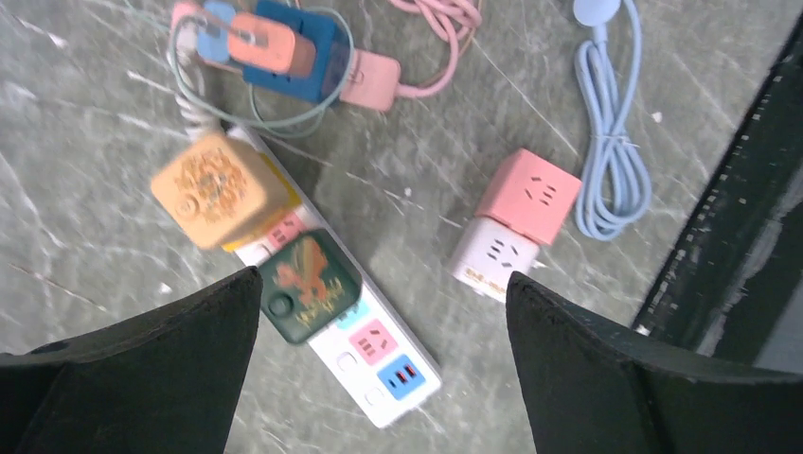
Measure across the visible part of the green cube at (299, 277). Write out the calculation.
Actual size ~ 5.5 cm
Opposite edges: (279, 250), (333, 321)
Size in pixels = sqrt((333 - 279)**2 + (321 - 250)**2) = 89 px
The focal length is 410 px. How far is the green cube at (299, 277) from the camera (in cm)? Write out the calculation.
Depth = focal length * actual size / size in pixels = 410 * 5.5 / 89 = 25.3 cm
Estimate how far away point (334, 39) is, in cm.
29.1
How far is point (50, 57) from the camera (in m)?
0.382
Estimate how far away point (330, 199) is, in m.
0.393
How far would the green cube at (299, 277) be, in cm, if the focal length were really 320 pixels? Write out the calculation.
Depth = focal length * actual size / size in pixels = 320 * 5.5 / 89 = 19.8 cm
